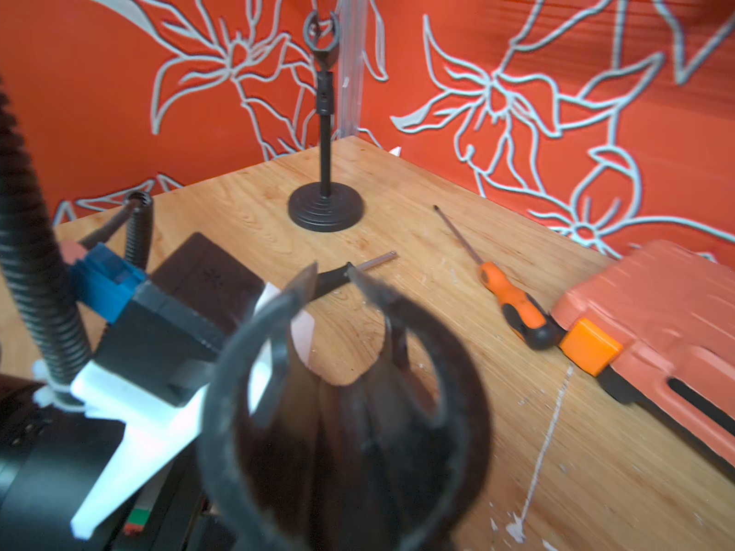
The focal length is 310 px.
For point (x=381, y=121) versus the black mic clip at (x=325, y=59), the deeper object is point (x=381, y=121).
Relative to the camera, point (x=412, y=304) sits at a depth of 55 mm.
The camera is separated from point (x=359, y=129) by 724 mm.
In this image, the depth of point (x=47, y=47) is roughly 341 mm.
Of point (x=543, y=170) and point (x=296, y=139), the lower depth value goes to point (x=543, y=170).
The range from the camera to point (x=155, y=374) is 72 mm.
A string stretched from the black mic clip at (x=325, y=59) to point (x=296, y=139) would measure 349 mm.
